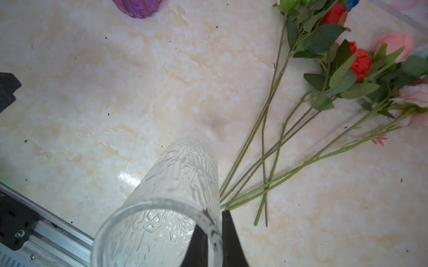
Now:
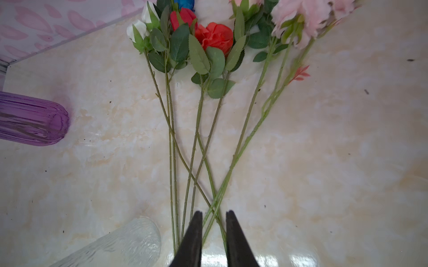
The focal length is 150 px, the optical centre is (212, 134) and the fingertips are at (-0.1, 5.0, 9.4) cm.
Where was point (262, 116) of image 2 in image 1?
[340, 149]
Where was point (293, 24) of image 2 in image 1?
[413, 107]
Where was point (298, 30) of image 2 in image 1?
[411, 114]
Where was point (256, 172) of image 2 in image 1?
[307, 181]
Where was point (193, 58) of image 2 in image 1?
[339, 71]
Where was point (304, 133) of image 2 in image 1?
[352, 178]
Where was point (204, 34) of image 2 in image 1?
[356, 56]
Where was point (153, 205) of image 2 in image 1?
[214, 150]
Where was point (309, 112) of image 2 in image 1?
[364, 167]
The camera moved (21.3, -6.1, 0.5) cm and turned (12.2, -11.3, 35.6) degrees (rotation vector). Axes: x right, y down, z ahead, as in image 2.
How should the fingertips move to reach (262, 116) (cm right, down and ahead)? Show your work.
Same point in image 1: (340, 149)
Lens distortion: small
With the camera's turn undone = (340, 149) rotated by (-12.2, 11.3, -35.6) degrees = (389, 82)
Shift in x = 389 − 262 = 127 px
Pixels from centre = 389 − 212 = 177 px
Depth = (focal length × move right − pixels from centre × move ahead) / shift = (150 × 21.3 − 177 × 0.5) / 127 = (3195 − 88.5) / 127 = 3106.5 / 127 = 24.5 cm
Right of the camera ≈ 8.1 cm
Down from the camera ≈ -2.6 cm
From the fingertips = (right, down, depth) − fingertips = (8.1, -2.6, 24.5) − (-0.1, 5.0, 9.4) = (8.2, -7.6, 15.1) cm
Between the fingers? no
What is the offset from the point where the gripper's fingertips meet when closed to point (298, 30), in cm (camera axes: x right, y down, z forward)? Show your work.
Same point in image 1: (411, 114)
Lens distortion: small
With the camera's turn undone = (411, 114) rotated by (-12.2, 11.3, -35.6) degrees = (432, -2)
Shift in x = 432 − 298 = 134 px
Pixels from centre = 432 − 212 = 220 px
Depth = (focal length × move right − pixels from centre × move ahead) / shift = (150 × 21.3 − 220 × 0.5) / 134 = (3195 − 110) / 134 = 3085 / 134 = 23.0 cm
Right of the camera ≈ 13.1 cm
Down from the camera ≈ -15.0 cm
From the fingertips = (right, down, depth) − fingertips = (13.1, -15.0, 23.0) − (-0.1, 5.0, 9.4) = (13.2, -20.0, 13.6) cm
Between the fingers? no
